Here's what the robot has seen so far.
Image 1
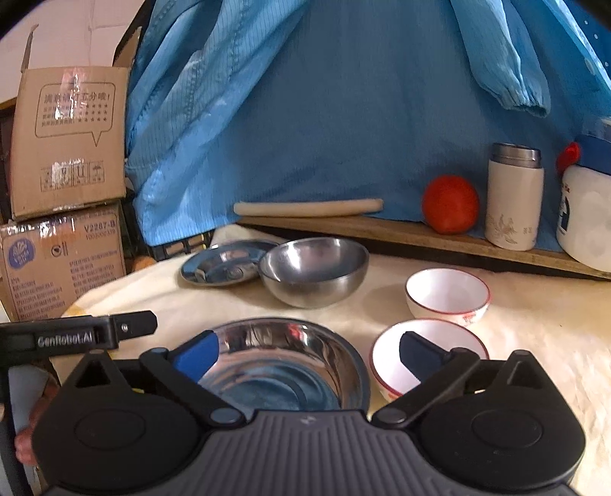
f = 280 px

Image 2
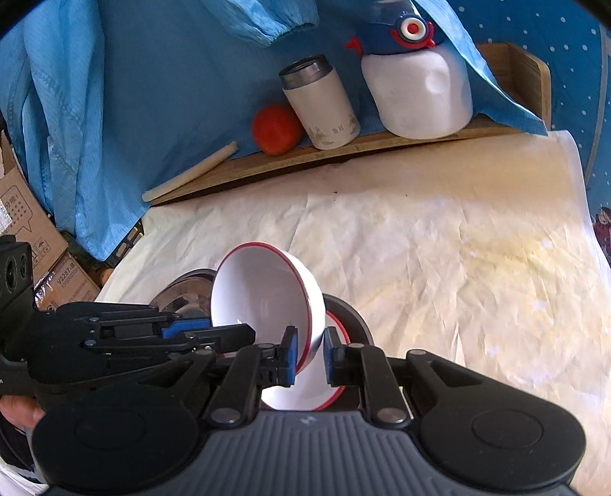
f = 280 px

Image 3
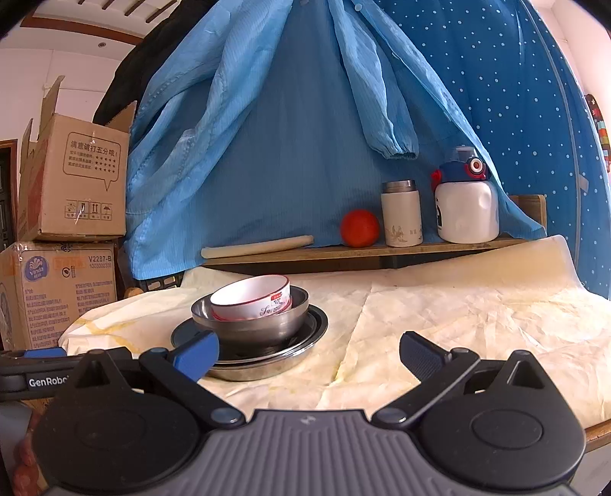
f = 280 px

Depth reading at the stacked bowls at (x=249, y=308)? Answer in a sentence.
It's 10.1 in away.
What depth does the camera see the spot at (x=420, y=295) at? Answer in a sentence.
Its depth is about 15.6 in.
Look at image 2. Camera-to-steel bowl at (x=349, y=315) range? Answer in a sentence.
It's 7.9 in away.
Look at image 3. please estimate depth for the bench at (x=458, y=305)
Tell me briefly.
About 13.1 in.
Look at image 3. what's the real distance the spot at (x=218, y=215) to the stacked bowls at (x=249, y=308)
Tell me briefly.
Looks like 15.2 in.
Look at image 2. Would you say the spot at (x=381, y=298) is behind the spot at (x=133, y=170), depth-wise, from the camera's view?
nope
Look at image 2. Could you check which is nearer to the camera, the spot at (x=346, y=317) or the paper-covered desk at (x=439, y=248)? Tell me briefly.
the spot at (x=346, y=317)
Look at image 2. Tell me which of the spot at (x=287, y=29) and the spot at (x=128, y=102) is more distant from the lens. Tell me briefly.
the spot at (x=128, y=102)
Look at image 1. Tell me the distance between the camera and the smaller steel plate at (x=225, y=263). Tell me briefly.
Close to 16.9 in.
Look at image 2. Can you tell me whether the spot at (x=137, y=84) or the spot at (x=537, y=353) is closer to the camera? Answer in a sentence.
The spot at (x=537, y=353) is closer to the camera.
